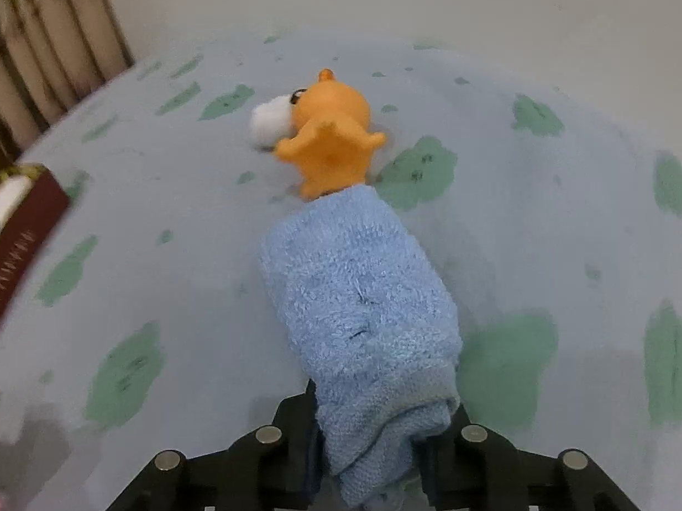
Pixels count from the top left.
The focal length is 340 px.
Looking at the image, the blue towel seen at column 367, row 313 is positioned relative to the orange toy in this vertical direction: down.
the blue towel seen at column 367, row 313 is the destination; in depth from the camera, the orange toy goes closer
